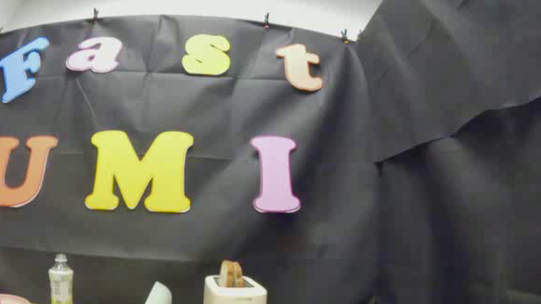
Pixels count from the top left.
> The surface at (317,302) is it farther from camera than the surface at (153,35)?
no
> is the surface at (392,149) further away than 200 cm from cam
no
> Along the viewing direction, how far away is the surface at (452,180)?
70.9 cm
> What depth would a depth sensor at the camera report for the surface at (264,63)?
114.2 cm
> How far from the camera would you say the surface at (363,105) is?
120.6 cm
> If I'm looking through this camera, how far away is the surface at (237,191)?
96.2 cm
